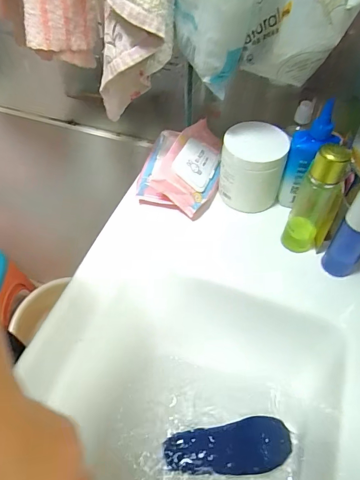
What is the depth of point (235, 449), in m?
0.452
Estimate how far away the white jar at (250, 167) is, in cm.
53.7
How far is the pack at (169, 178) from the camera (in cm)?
57.3
